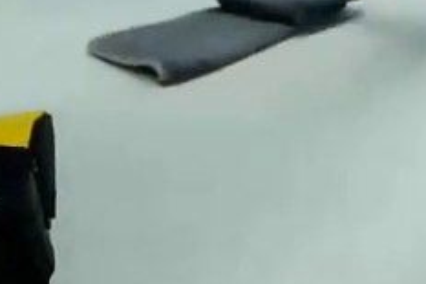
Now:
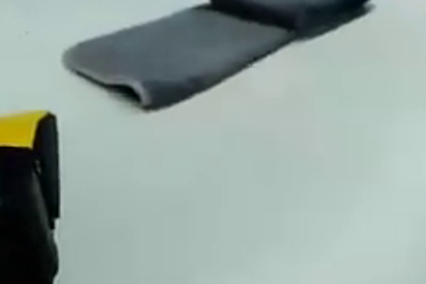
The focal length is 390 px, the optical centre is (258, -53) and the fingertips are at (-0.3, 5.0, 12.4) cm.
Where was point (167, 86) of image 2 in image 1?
[182, 67]
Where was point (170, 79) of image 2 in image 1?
[185, 61]
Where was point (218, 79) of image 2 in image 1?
[228, 62]
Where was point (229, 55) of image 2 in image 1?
[238, 44]
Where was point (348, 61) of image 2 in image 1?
[349, 55]
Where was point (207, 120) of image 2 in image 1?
[215, 105]
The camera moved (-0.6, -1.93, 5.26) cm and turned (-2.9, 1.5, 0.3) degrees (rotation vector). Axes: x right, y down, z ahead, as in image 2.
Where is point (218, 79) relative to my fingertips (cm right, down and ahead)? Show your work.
Same point in image 1: (228, 62)
Lens distortion: small
With the camera's turn undone = (228, 62) rotated by (2.9, -1.5, -0.3) degrees = (219, 41)
Parallax in y = 41 - 79 = -38 px
Pixels from centre = 41 - (-53) = 94 px
Depth = (focal length * move down - pixels from centre * move ahead) / parallax = (390 * (-1.93) - 94 * 5.26) / (-38) = (-752.7 - 494.44) / (-38) = -1247.14 / (-38) = 32.8 cm
Right of the camera ~ -3.6 cm
Down from the camera ~ 11.7 cm
Offset = (right, down, depth) - fingertips = (-3.6, 11.7, 32.8) - (-0.3, 5.0, 12.4) = (-3.3, 6.7, 20.4) cm
If I closed now, would that point be between the fingertips? no
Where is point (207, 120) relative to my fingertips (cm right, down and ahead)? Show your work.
Same point in image 1: (215, 105)
Lens distortion: too large to triangulate
Depth by eye ~ 26.8 cm
Right of the camera ~ -3.8 cm
Down from the camera ~ 12.8 cm
Offset = (right, down, depth) - fingertips = (-3.8, 12.8, 26.8) - (-0.3, 5.0, 12.4) = (-3.5, 7.8, 14.4) cm
If I closed now, would that point be between the fingertips? no
